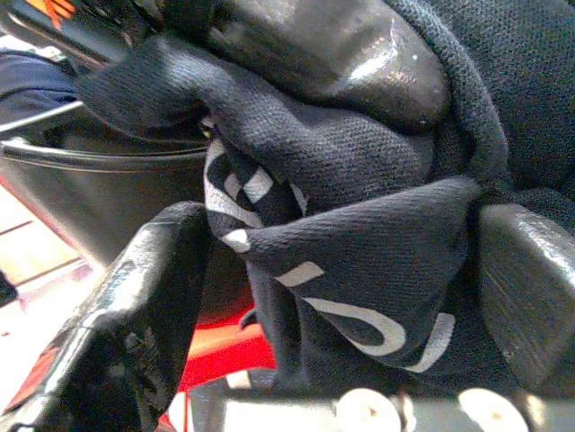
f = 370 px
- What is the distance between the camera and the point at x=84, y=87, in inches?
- about 2.7 inches
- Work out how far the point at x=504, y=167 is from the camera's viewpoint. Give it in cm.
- about 8.7 centimeters
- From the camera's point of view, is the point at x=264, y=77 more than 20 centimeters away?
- nope
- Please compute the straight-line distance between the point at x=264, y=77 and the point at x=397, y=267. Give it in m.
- about 0.046 meters
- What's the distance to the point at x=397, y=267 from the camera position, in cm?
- about 7.3 centimeters
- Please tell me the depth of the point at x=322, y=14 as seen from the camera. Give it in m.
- about 0.070 meters
